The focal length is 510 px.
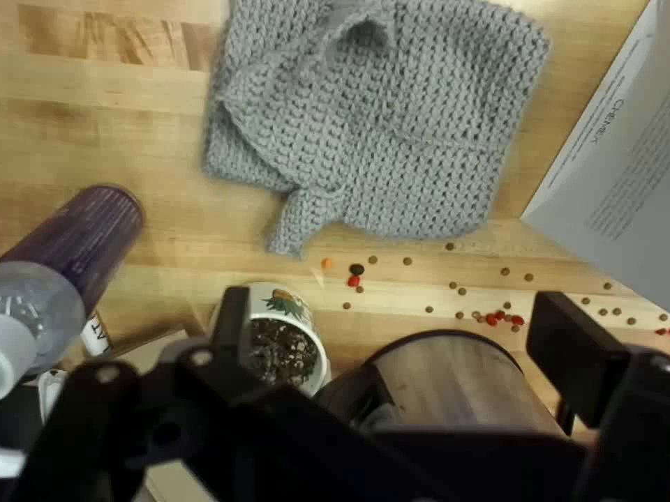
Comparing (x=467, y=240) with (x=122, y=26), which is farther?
(x=467, y=240)

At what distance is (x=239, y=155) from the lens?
306mm

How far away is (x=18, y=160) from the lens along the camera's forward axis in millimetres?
310

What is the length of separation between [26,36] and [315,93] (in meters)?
0.17

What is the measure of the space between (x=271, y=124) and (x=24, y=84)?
5.93 inches

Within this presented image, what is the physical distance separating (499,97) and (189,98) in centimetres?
18.4

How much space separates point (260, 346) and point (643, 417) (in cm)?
26.7

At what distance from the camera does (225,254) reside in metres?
0.35

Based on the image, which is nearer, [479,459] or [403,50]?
[479,459]

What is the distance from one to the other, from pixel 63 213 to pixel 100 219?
20 mm

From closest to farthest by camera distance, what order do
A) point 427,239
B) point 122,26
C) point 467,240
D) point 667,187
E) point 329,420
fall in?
point 329,420 → point 667,187 → point 122,26 → point 427,239 → point 467,240

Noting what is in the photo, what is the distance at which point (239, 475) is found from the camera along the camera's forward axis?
95mm

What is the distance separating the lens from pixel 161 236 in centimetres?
34.1

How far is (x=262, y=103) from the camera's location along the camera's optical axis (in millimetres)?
290

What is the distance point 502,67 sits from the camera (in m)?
0.29

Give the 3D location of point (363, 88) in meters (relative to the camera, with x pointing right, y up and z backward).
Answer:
(0.016, 0.096, -0.302)

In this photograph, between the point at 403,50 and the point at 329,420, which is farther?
the point at 403,50

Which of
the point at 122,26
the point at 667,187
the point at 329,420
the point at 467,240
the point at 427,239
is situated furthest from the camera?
the point at 467,240

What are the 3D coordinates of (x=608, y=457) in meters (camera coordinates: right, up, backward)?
(0.042, -0.032, -0.082)

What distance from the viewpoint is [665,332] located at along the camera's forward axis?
0.43 meters

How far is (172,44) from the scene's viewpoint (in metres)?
0.30

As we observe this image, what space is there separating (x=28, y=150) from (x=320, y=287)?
21.2cm

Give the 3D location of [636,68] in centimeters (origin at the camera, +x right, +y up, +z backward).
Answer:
(19.3, 11.7, -34.4)
